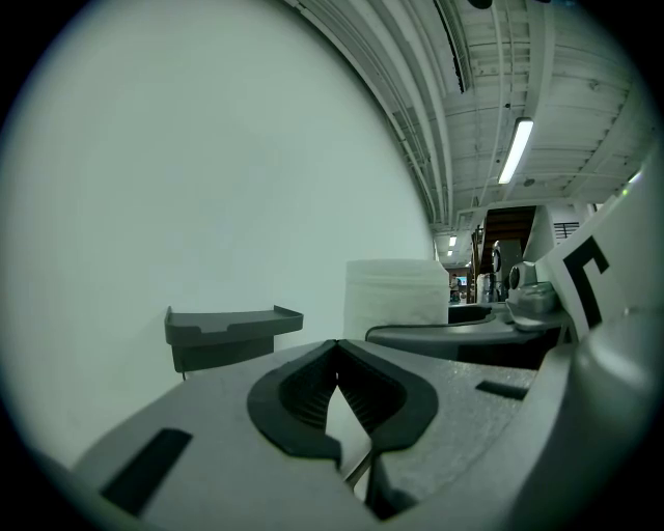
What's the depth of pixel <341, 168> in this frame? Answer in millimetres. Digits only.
492

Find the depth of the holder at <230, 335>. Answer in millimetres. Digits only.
135

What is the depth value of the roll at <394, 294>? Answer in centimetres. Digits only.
10.3

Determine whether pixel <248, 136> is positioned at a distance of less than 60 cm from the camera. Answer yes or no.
Yes

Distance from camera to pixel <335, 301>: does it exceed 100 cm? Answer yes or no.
No

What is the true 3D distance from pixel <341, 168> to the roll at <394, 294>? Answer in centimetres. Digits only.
52.6

